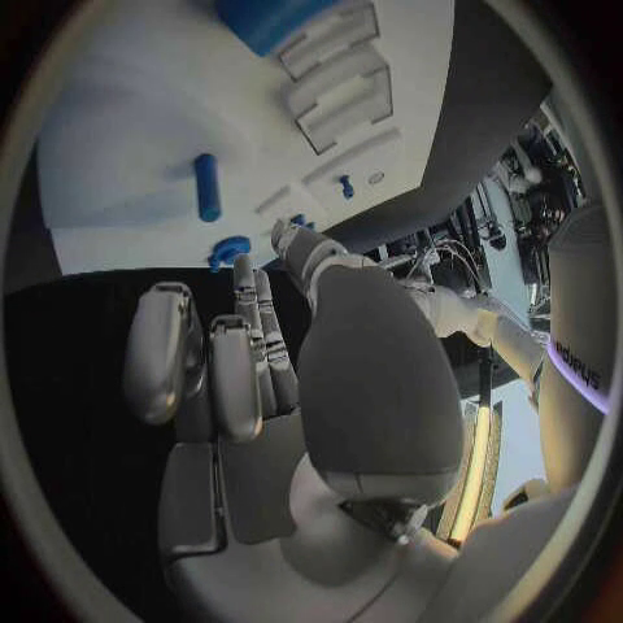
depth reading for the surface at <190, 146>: 84 mm
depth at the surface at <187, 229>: 170 mm
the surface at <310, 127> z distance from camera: 97 mm
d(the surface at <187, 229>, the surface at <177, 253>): 62 mm
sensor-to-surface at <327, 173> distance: 170 mm
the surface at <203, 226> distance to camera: 182 mm
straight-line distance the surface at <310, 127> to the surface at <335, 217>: 202 mm
